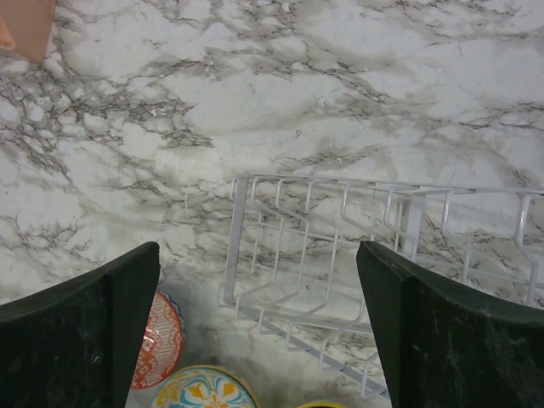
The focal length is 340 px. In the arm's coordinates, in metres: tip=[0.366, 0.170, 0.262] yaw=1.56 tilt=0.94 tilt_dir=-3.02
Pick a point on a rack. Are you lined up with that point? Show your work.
Rack: pixel (299, 229)
Spot straight below the gripper: (301, 229)
Gap right in the picture ≈ -0.002 m
Gap up in the picture ≈ 0.001 m
Picture right, in the arm's axes = (cos(yaw), sin(yaw)) = (cos(1.56), sin(1.56)) = (0.011, 1.000)
Picture up, in the arm's axes = (-sin(yaw), cos(yaw)) = (-1.000, 0.011)
Move = gap right · picture right + gap up · picture up = -0.002 · (0.011, 1.000) + 0.001 · (-1.000, 0.011) = (-0.001, -0.002) m
Target = tip + move = (0.366, 0.170) + (-0.001, -0.002) = (0.365, 0.168) m
Distance to move = √((-0.001)² + (-0.002)²) = 0.002 m
Lined up (within 0.02 m)? 0.002 < 0.02, so yes
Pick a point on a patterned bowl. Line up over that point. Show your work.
Patterned bowl: pixel (159, 354)
Spot straight below the gripper: (301, 229)
Gap right in the picture ≈ -0.155 m
Gap up in the picture ≈ -0.137 m
Picture right, in the arm's axes = (cos(yaw), sin(yaw)) = (cos(1.56), sin(1.56)) = (0.011, 1.000)
Picture up, in the arm's axes = (-sin(yaw), cos(yaw)) = (-1.000, 0.011)
Move = gap right · picture right + gap up · picture up = -0.155 · (0.011, 1.000) + (-0.137) · (-1.000, 0.011) = (0.135, -0.157) m
Target = tip + move = (0.366, 0.170) + (0.135, -0.157) = (0.501, 0.013) m
Distance to move = √(0.135² + (-0.157)²) = 0.207 m
Already lined up (within 0.02 m)? 0.207 ≥ 0.02, so no
